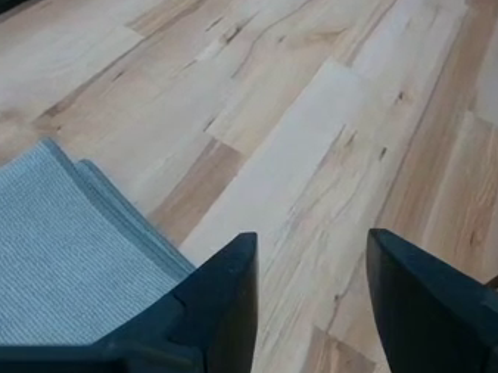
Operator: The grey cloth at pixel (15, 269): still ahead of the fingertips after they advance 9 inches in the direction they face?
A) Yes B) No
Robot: B)
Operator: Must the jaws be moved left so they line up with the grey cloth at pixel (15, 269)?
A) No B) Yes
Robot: B)
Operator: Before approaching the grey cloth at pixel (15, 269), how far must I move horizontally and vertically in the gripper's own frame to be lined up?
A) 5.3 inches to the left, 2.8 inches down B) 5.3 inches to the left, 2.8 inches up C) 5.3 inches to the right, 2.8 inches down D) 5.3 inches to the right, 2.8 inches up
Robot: A)
